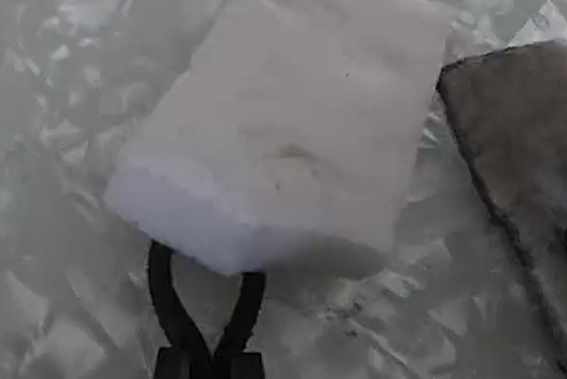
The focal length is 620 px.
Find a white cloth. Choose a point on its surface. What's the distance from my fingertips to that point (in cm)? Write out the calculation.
Where the fingertips would meet: at (201, 364), depth ≈ 13.1 cm
White cloth: at (277, 154), depth ≈ 12.6 cm
Forward = object depth - fingertip depth = 12.6 - 13.1 = -0.5 cm
Right of the fingertips ≈ 1.6 cm
Down from the fingertips ≈ -4.5 cm
Straight-line distance = √(forward² + right² + down²) = √((-0.5)² + 1.6² + (-4.5)²) = 4.8 cm
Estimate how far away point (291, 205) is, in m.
0.122
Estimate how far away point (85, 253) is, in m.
0.134
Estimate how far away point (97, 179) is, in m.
0.141
